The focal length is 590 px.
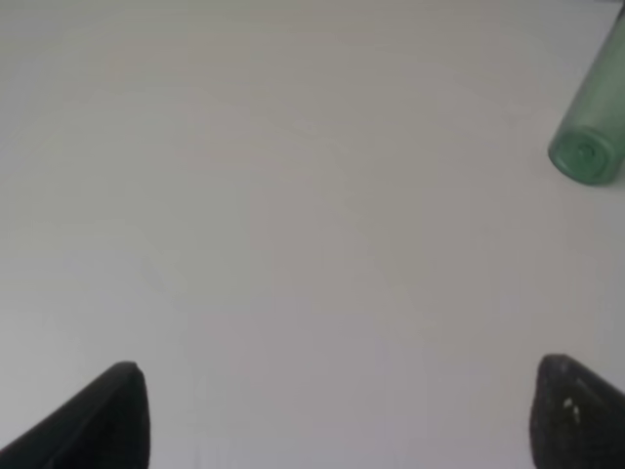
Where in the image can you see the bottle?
[597,127]

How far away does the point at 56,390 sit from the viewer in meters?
0.311
